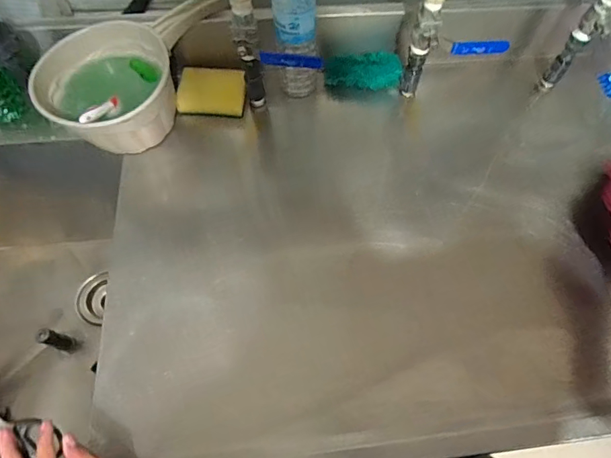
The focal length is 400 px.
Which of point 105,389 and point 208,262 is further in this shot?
point 208,262

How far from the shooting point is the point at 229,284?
538 millimetres

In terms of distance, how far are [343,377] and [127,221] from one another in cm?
35.2

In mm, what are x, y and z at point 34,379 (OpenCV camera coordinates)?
(-527, 295, 822)

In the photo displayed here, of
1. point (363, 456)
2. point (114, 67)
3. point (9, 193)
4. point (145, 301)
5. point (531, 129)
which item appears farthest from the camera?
point (9, 193)

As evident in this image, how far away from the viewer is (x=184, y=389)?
48.7 cm

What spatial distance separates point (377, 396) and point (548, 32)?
25.03 inches

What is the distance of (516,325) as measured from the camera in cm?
50.4

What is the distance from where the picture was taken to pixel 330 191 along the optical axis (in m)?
0.606

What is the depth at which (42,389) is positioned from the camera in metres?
0.822

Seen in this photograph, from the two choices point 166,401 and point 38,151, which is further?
point 38,151

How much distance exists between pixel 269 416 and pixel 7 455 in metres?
0.250

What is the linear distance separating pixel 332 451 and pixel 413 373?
0.129 meters

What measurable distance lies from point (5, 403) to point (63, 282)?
0.794ft

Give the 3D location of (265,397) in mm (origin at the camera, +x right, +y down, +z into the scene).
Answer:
(-48, 206, 493)

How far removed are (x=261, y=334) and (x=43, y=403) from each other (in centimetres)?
57.4

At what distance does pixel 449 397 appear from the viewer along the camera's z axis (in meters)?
0.467

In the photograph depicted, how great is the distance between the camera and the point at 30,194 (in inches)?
36.99

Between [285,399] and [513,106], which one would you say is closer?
[285,399]

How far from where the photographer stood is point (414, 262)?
53.6 cm

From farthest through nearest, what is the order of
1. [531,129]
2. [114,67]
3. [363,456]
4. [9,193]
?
[9,193] > [531,129] > [114,67] > [363,456]

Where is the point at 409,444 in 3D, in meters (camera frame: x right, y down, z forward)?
(0.119, 0.246, 0.453)

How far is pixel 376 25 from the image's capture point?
2.078 feet
